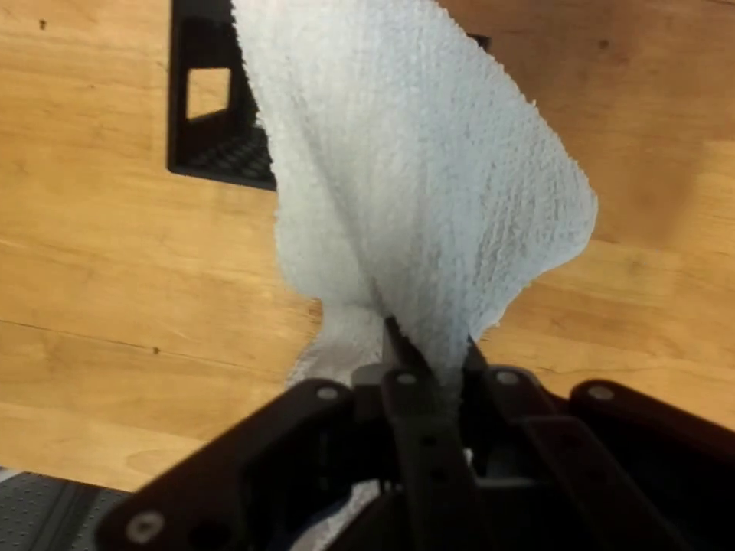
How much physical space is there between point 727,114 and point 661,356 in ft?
0.563

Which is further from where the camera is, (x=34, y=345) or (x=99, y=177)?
(x=34, y=345)

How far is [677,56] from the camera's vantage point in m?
0.359

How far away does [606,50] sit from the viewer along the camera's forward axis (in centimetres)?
35.9

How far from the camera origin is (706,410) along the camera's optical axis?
447mm

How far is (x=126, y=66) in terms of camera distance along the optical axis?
0.365 metres

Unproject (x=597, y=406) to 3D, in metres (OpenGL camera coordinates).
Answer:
(0.047, -0.027, -0.120)

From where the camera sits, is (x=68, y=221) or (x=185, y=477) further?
(x=68, y=221)

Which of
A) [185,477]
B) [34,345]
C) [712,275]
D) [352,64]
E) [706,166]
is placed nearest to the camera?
[185,477]

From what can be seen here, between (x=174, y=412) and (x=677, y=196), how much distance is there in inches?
16.13

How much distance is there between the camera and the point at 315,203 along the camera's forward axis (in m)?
0.169

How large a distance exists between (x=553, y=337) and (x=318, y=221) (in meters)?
0.306

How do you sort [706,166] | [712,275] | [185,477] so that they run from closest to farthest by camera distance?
[185,477], [706,166], [712,275]

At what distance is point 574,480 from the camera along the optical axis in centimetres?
9.0

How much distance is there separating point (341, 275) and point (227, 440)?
0.267 ft

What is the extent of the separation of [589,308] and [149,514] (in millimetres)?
388

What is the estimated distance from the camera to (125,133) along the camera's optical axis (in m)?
0.381

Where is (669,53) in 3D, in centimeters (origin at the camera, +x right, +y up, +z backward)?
(18.3, 13.5, -35.9)

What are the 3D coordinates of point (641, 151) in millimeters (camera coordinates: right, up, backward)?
(177, 80, -380)

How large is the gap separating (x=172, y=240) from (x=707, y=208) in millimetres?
370

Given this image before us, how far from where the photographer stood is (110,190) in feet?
1.297

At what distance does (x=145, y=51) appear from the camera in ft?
1.186

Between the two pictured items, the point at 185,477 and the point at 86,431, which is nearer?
the point at 185,477
